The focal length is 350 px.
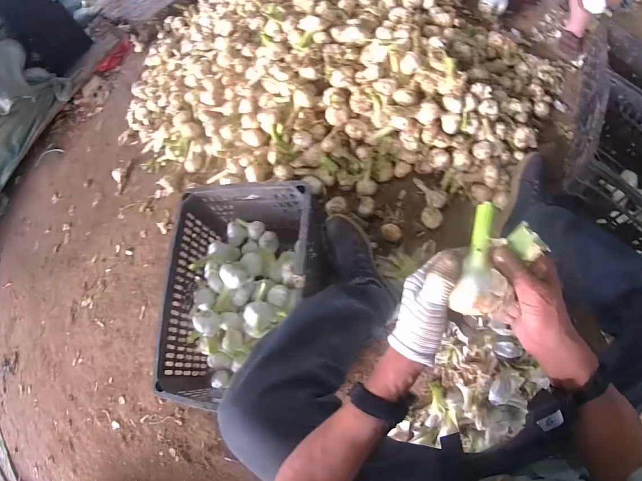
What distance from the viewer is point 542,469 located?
12.73 inches

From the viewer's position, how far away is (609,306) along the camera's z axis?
0.43 meters

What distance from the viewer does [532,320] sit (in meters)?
0.29

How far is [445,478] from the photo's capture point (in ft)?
1.14

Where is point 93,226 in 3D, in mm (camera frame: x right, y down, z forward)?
(-860, -58, 1089)

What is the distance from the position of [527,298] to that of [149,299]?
0.94 m

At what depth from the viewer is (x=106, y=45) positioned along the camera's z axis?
4.584ft

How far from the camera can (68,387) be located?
2.809 ft

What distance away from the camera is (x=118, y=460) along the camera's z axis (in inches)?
29.54

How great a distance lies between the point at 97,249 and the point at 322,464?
1103 mm

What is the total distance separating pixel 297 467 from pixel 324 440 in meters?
0.04

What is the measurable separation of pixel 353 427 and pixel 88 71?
2020 mm

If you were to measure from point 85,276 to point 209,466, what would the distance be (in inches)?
30.02

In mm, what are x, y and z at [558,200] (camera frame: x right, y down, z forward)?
(608, -108, 726)

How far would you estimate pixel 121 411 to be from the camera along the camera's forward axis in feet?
2.62

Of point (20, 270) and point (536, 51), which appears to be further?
point (20, 270)

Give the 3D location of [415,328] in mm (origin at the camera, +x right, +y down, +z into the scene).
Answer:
(92, 86, 322)

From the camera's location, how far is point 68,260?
1.06 meters

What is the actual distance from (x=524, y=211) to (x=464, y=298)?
49.5cm
